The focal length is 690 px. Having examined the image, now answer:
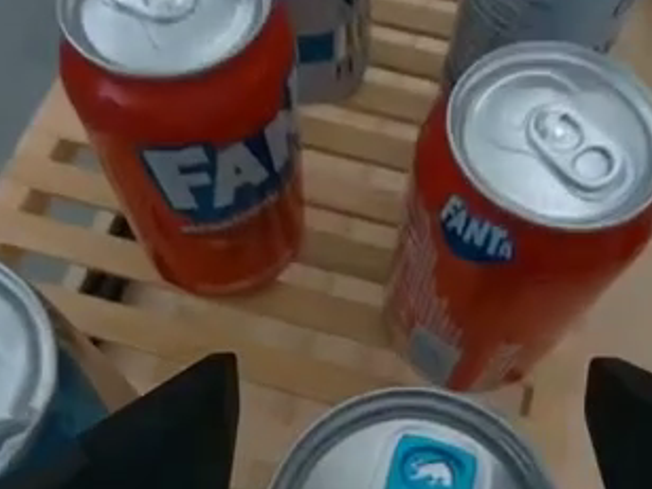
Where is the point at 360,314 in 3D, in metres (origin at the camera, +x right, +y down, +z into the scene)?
(0.014, 0.028, 0.269)

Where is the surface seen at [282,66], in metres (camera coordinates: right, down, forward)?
(-0.011, -0.047, 0.184)

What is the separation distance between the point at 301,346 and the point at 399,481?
6.14 inches

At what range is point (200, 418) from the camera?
0.08 m

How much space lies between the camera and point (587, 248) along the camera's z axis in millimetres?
152

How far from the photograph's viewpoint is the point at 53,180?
296 millimetres

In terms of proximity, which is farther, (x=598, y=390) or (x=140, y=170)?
(x=140, y=170)

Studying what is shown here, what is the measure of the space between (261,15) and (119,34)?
3.5 cm

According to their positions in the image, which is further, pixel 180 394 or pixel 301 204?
pixel 301 204

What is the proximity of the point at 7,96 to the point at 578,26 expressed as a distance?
5.445ft

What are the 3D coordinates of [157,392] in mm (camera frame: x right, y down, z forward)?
(-21, 19, 89)

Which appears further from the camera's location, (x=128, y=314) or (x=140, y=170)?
(x=128, y=314)

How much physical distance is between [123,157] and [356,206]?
0.407 feet

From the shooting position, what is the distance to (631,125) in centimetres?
16.0

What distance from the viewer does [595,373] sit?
103mm

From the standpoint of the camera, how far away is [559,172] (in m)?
0.15

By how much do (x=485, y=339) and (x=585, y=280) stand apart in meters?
0.04

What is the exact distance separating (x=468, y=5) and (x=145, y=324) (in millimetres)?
167

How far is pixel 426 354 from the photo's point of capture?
22.9cm

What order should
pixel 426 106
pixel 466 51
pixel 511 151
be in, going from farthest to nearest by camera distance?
pixel 426 106, pixel 466 51, pixel 511 151

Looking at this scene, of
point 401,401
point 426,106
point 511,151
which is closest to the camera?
point 401,401

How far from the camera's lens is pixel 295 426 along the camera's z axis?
0.25 metres

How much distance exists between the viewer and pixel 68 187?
0.29 m
